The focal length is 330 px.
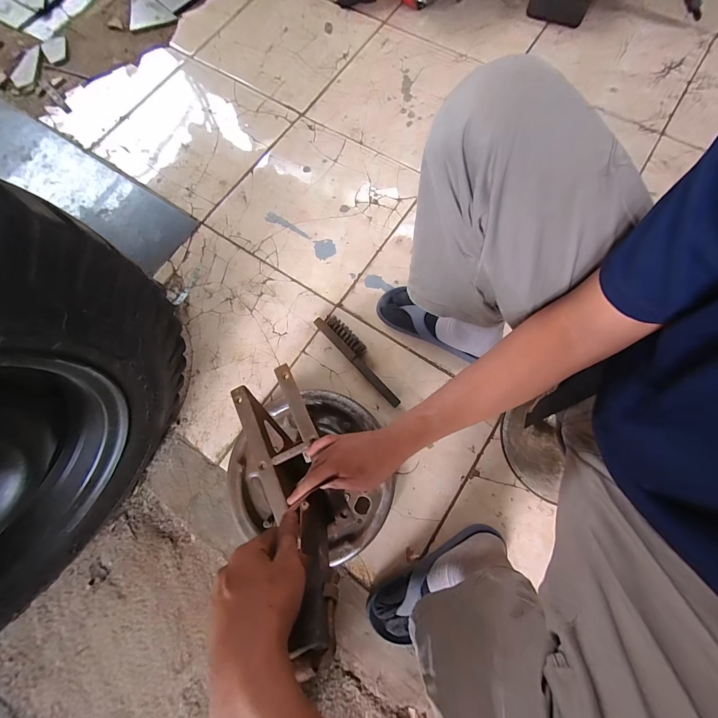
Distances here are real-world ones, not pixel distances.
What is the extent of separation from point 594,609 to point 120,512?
0.76 meters

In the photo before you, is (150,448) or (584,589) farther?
(150,448)

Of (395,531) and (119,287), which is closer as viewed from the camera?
(119,287)

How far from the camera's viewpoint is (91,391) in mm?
426

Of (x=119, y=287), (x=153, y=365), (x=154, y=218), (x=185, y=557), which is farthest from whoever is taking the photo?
(x=154, y=218)

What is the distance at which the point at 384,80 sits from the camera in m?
0.89

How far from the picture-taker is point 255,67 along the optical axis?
2.984 ft

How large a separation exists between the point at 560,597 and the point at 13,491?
0.62 m

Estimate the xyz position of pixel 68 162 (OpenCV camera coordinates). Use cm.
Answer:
(-74.0, -49.9, 82.8)

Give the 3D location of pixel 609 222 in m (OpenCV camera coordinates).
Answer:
(0.224, -0.122, 0.291)

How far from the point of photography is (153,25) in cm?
95.1

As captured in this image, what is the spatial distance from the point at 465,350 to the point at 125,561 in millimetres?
750

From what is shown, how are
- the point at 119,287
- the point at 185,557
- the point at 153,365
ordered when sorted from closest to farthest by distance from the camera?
the point at 119,287 < the point at 153,365 < the point at 185,557

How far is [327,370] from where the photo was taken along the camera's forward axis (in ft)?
2.21

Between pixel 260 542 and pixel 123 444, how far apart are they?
0.37 metres

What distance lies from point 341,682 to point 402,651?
4.40 inches

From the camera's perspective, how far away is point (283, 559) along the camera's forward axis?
10.38 inches

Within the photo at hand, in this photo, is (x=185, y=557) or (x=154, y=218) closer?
(x=185, y=557)

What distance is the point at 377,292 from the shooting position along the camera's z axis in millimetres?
720

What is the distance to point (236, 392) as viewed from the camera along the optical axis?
510 millimetres

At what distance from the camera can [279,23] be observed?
0.96m

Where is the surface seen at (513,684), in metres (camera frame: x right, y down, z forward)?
(0.114, 0.241, 0.241)

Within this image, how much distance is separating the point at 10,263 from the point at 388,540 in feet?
2.00
